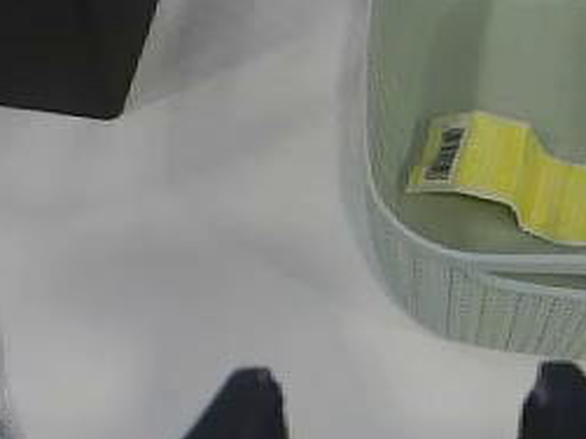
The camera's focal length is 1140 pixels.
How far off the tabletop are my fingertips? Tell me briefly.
The tool tip's height over the tabletop is 26.9 centimetres.

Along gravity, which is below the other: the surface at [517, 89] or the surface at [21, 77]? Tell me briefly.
The one that's lower is the surface at [517, 89].

